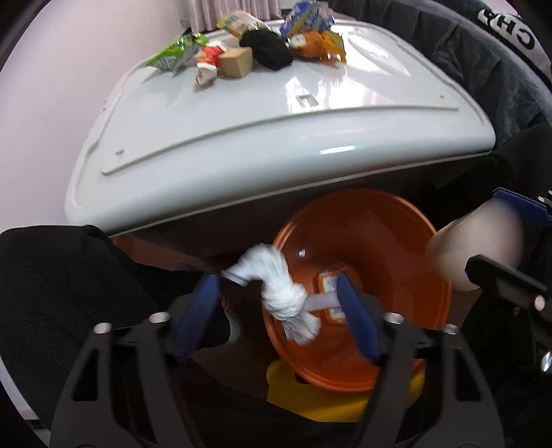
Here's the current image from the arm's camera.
The photo places the spot at pixel (x=231, y=336) at a depth of 36 centimeters.
Between the green wrapper at (x=173, y=55) and the white table at (x=242, y=114), the more distant from the lens is the green wrapper.
The z-distance from the camera to the small cardboard box at (x=236, y=62) is 21 centimeters.
Measured from the camera, the black cloth at (x=266, y=48) is 21 centimeters away.
